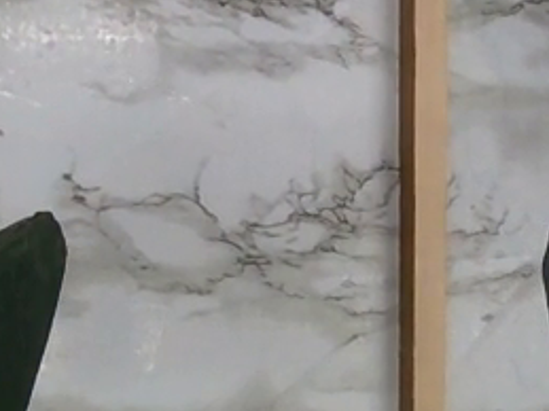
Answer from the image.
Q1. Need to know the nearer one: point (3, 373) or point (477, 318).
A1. point (3, 373)

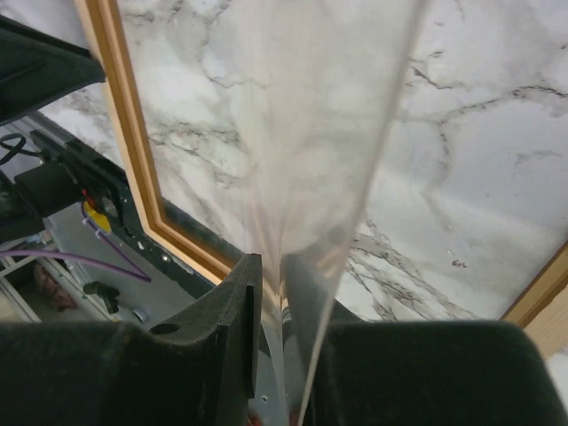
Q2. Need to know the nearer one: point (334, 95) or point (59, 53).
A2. point (334, 95)

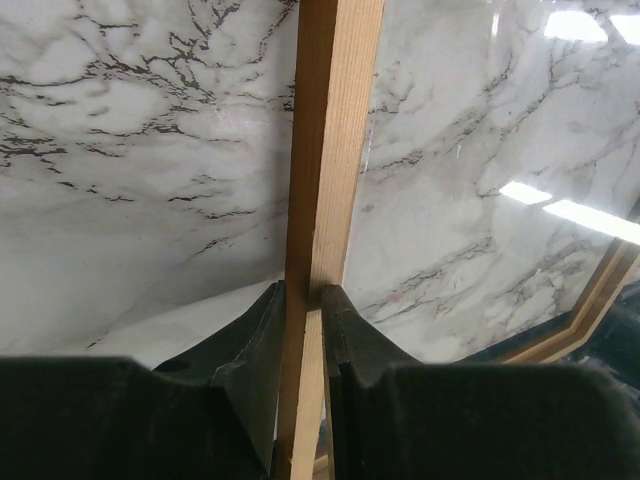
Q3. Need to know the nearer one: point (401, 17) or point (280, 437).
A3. point (401, 17)

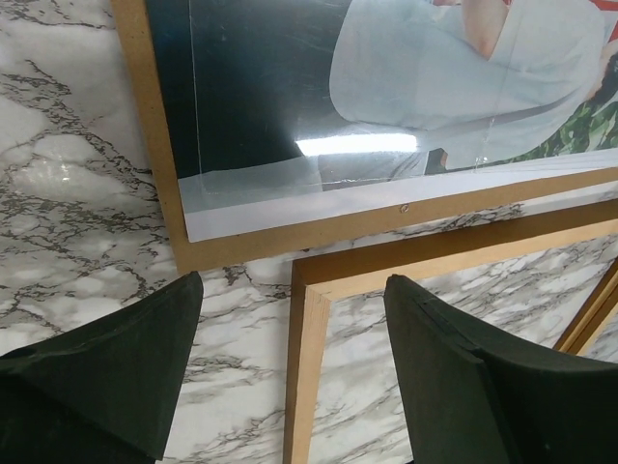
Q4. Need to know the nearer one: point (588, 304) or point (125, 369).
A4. point (125, 369)

